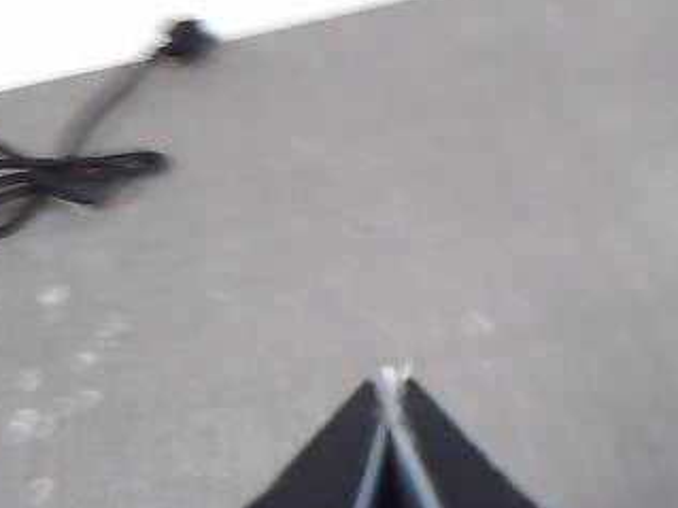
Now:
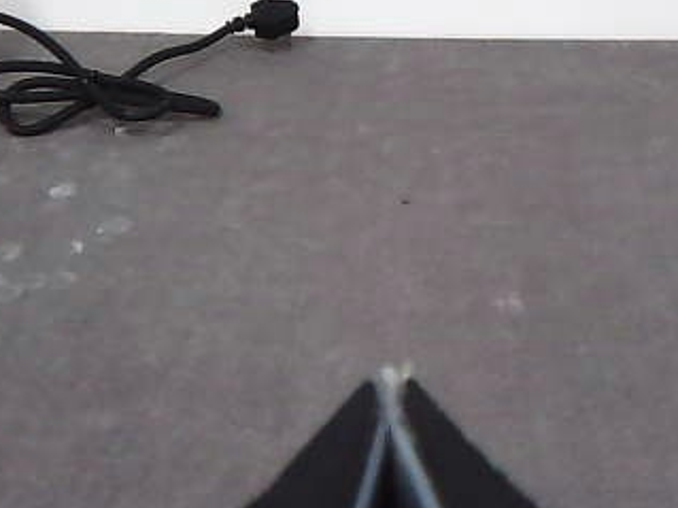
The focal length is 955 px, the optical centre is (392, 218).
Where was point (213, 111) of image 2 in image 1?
[161, 164]
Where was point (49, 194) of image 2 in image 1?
[44, 303]
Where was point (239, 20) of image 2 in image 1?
[160, 51]
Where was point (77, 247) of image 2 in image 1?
[89, 359]
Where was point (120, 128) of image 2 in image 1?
[80, 207]
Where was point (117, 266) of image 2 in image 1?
[130, 372]
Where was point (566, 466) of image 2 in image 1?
[556, 487]
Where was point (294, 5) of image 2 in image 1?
[204, 20]
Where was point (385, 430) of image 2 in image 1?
on the gripper
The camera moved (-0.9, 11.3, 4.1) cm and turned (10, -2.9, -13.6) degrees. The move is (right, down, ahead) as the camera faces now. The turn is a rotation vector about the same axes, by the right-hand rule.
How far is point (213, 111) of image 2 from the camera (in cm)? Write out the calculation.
In image 1: (161, 164)
Lens distortion: small
Corrected for the turn = (161, 164) rotated by (-10, 2.9, 13.6) degrees = (210, 283)
Parallax in y = 283 - 111 = 172 px
Pixels from centre = 283 - 218 = 65 px
Depth = (focal length · move down - pixels from centre · move ahead) / parallax = (955 · 11.3 - 65 · 4.1) / 172 = (10791.5 - 266.5) / 172 = 10525 / 172 = 61.2 cm
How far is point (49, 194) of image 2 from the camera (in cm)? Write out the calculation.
In image 1: (44, 303)
Lens distortion: small
Corrected for the turn = (44, 303) rotated by (-10, 2.9, 13.6) degrees = (60, 390)
Parallax in y = 390 - 194 = 196 px
Pixels from centre = 390 - 218 = 172 px
Depth = (focal length · move down - pixels from centre · move ahead) / parallax = (955 · 11.3 - 172 · 4.1) / 196 = (10791.5 - 705.2) / 196 = 10086.3 / 196 = 51.5 cm
